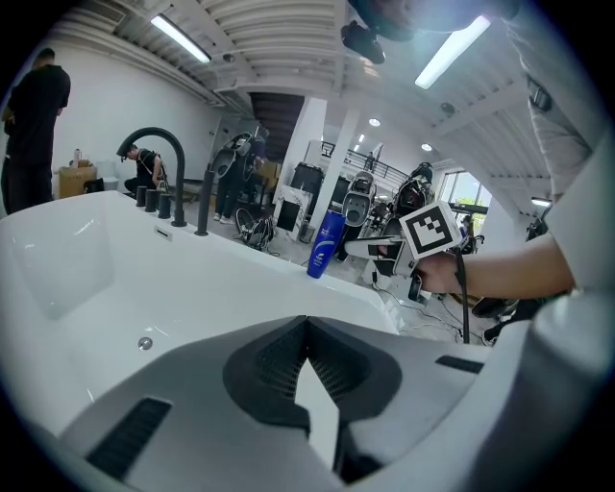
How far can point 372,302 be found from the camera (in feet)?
1.216

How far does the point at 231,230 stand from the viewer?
200.0cm

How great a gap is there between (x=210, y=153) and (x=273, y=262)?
513.8cm

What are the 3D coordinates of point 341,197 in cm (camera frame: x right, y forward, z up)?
(67.8, 262.3, 91.9)

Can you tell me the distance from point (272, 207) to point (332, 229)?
2.741m

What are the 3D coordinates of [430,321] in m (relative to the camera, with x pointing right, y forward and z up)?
(1.545, 1.360, -0.939)

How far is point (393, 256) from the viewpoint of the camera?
8.63 inches

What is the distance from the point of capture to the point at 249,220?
1.927 m

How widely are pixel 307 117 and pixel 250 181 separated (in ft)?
6.153

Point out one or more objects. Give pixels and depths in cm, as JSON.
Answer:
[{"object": "black faucet", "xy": [179, 183], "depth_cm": 35.0}]

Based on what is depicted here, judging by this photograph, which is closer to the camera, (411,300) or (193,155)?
(411,300)

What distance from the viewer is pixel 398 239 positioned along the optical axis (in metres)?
0.205

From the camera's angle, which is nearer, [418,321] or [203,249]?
[203,249]

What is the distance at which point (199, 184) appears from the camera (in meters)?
3.373

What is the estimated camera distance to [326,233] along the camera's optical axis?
359 millimetres

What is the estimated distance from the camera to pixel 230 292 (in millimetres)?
393

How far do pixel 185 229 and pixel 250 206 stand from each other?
2191mm
